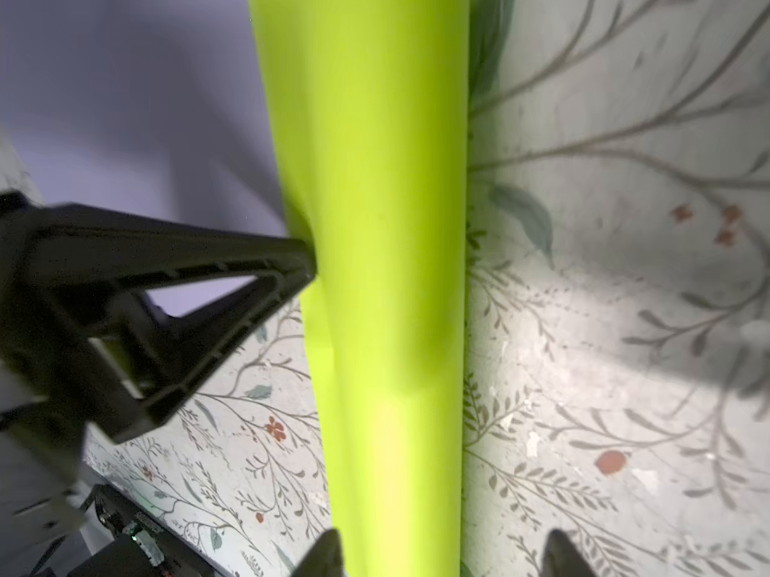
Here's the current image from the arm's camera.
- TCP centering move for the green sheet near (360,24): Left by 0.8 inches, up by 4.0 inches
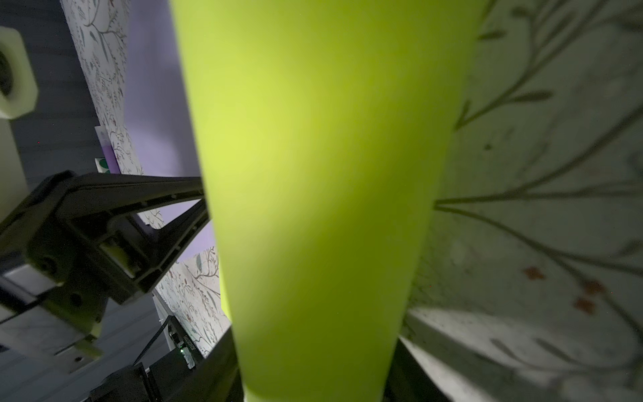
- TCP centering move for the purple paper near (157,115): Left by 6.0 inches, up by 2.2 inches
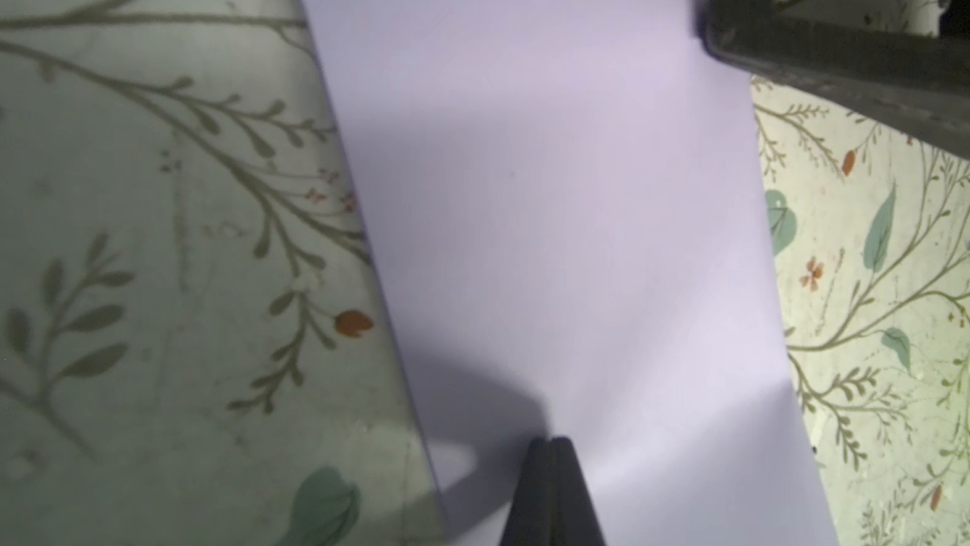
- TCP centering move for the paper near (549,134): Right by 0.0 inches, up by 2.5 inches
